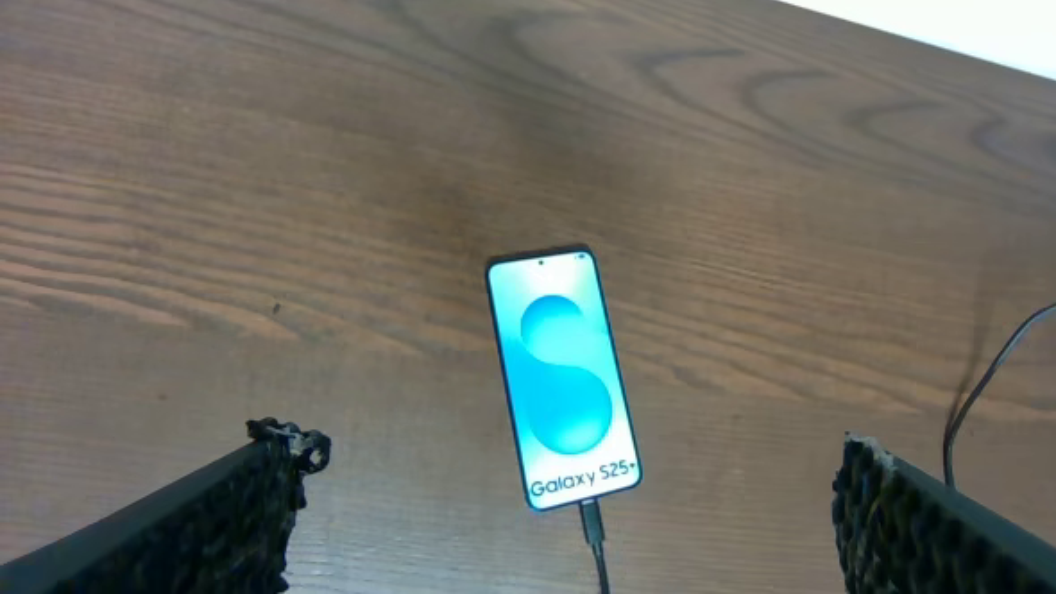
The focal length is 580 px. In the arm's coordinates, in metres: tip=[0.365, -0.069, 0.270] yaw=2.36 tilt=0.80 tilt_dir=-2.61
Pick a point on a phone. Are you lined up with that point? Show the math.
Phone: pixel (575, 439)
Spot straight below the gripper: (453, 462)
Offset right in the picture ≈ 0.074 m
Offset up in the picture ≈ 0.015 m
Picture right, in the arm's axes = (cos(yaw), sin(yaw)) = (cos(2.36), sin(2.36)) = (-0.710, 0.704)
Picture up, in the arm's axes = (-sin(yaw), cos(yaw)) = (-0.704, -0.710)
Move = offset right × picture right + offset up × picture up = 0.074 × (-0.710, 0.704) + 0.015 × (-0.704, -0.710) = (-0.063, 0.041) m
Target = tip + move = (0.365, -0.069) + (-0.063, 0.041) = (0.302, -0.028) m
Distance to move = √((-0.063)² + 0.041²) = 0.075 m
Lined up (within 0.02 m)? 0.075 ≥ 0.02, so no
